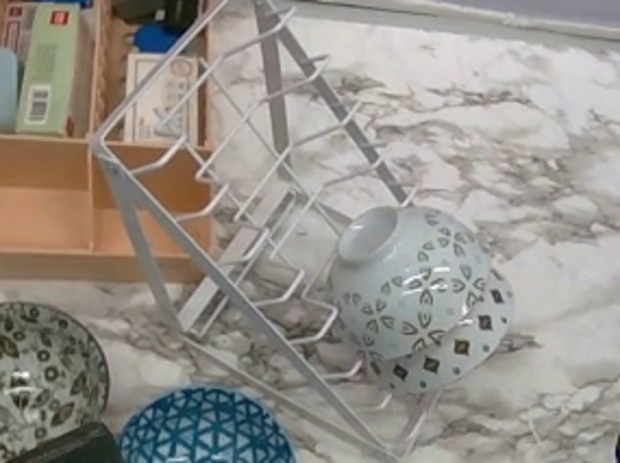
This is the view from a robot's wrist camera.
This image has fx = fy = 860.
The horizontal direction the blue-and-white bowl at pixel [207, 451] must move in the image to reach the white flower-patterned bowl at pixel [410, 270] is right.
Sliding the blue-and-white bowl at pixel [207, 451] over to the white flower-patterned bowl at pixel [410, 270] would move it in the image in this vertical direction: up.
